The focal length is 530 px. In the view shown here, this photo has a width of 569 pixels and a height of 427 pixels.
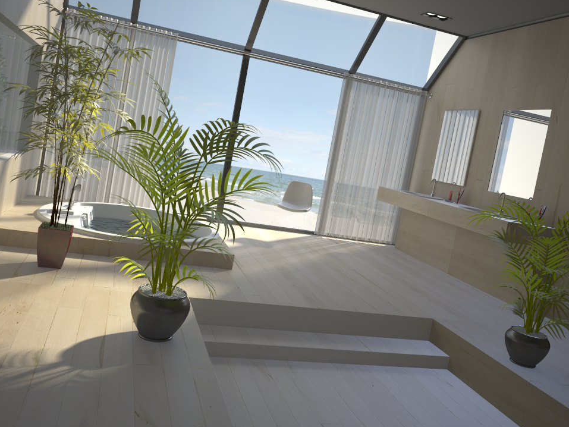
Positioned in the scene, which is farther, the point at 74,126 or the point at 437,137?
the point at 437,137

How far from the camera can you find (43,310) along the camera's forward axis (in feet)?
9.14

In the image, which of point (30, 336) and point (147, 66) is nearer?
point (30, 336)

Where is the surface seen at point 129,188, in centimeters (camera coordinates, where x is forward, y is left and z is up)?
(596, 177, 28)

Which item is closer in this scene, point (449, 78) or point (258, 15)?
point (258, 15)

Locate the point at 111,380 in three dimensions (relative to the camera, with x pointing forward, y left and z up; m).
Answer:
(2.20, 0.71, -0.68)

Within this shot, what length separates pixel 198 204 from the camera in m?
2.64

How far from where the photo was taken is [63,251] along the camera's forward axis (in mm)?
3485

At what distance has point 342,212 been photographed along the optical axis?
6.78 m

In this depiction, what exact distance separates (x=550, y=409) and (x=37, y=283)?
2.98 m

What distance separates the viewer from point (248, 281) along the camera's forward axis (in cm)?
407

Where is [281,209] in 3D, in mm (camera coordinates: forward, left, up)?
(17093, 97, 131)

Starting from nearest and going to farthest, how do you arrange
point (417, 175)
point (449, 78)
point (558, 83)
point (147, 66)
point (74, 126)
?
point (74, 126), point (558, 83), point (147, 66), point (449, 78), point (417, 175)

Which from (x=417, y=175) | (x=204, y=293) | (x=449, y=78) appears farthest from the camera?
(x=417, y=175)

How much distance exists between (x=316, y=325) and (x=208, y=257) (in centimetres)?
107

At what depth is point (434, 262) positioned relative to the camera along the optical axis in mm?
6130

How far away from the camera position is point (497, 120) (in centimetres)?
559

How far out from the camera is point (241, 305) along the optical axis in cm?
354

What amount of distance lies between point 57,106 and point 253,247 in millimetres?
2537

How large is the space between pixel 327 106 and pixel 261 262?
12.6m

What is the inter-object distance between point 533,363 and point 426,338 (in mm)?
864

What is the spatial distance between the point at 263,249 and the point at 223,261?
1108 mm

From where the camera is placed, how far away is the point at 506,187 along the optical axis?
535cm
